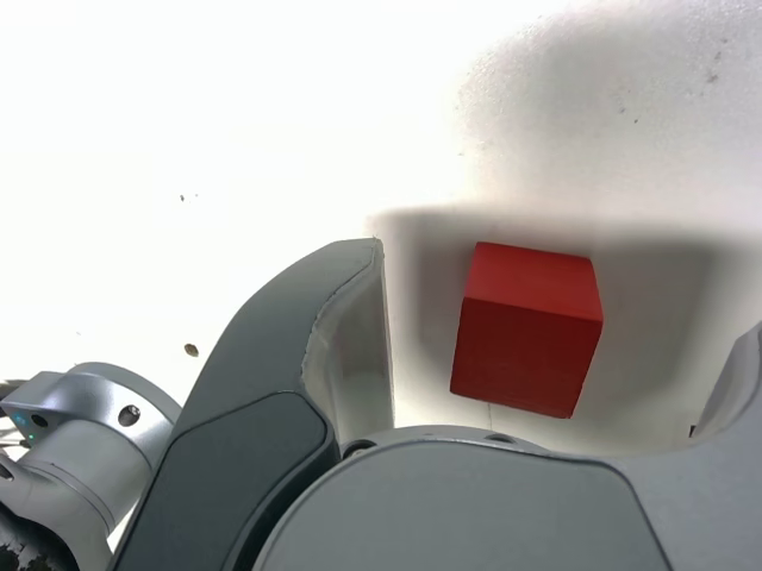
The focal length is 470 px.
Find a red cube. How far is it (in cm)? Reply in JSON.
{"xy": [530, 327], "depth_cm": 13.3}
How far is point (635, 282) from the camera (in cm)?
16.1
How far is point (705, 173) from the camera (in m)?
0.14
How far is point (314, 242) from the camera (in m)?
0.19
